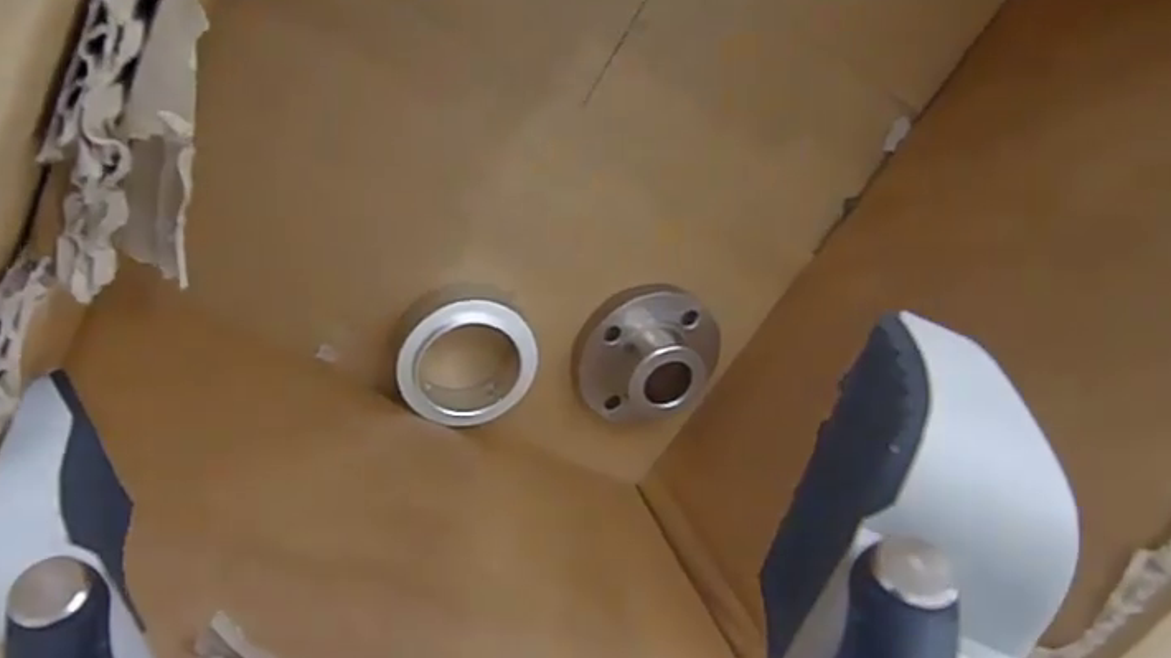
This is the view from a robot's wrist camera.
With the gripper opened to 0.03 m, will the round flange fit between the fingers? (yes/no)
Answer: no
